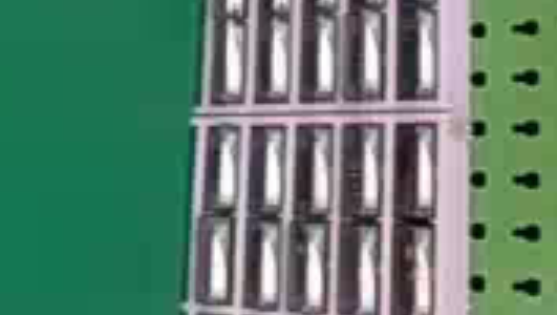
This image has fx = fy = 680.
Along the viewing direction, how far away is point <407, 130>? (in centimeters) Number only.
52.7
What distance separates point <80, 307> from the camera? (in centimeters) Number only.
47.1
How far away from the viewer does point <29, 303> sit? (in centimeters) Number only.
42.9
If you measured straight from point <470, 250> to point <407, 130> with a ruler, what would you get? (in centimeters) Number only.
18.2
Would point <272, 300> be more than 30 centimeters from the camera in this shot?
yep
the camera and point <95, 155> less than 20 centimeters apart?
nope
